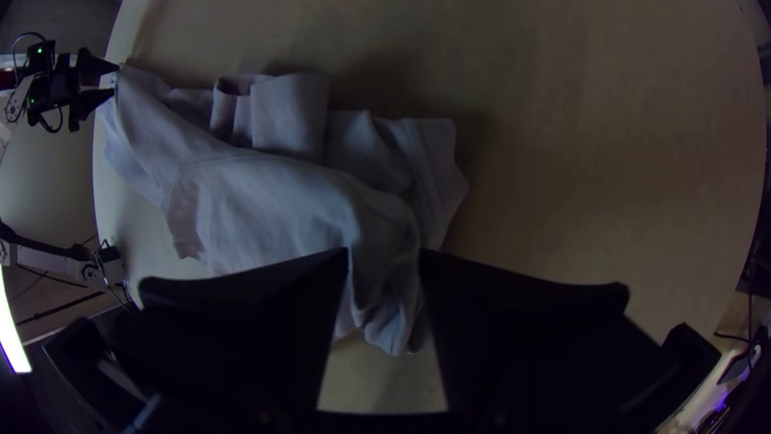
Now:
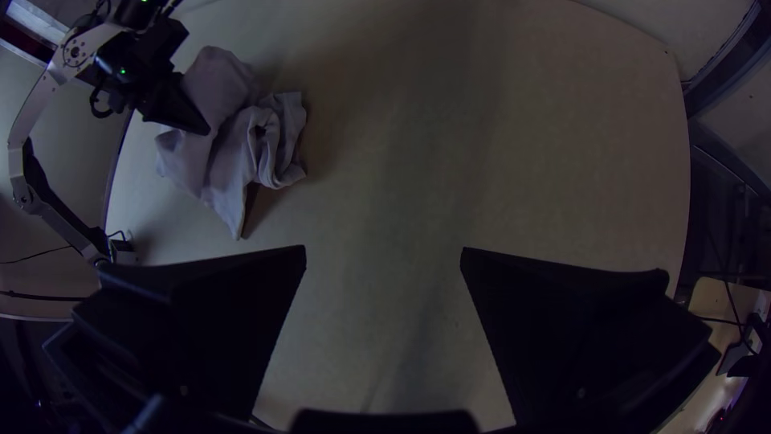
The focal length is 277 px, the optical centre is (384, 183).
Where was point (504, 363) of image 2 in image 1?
on the gripper
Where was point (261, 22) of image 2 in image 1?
out of view
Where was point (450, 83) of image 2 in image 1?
[420, 23]
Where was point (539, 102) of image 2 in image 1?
[589, 63]
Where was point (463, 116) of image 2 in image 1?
[445, 90]
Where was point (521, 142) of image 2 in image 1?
[555, 143]
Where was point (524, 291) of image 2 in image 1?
on the gripper
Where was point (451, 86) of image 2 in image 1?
[422, 30]
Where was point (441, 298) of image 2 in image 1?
[409, 366]
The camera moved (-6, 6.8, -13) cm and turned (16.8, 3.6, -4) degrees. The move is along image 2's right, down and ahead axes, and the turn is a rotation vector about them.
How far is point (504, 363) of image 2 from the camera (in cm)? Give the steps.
Same point in image 1: it moves with the camera, so can't triangulate
Depth by eye ≈ 6.9 cm
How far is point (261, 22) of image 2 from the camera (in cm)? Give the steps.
Same point in image 1: out of view, so can't triangulate
Depth by eye ≈ 41.3 cm
